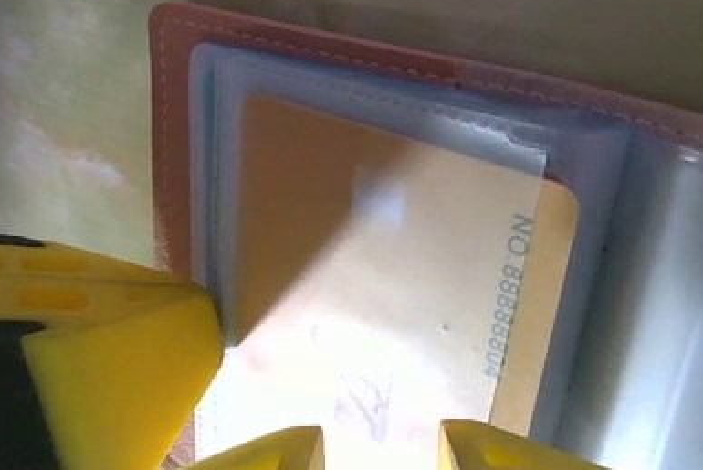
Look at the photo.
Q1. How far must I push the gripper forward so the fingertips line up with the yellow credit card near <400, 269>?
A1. 0.8 in.

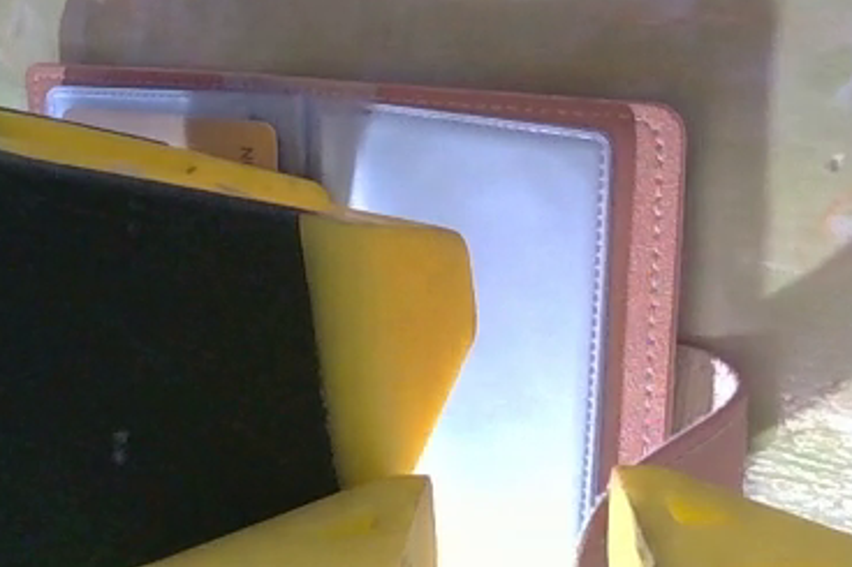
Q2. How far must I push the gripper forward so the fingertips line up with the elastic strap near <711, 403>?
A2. 2.0 in.

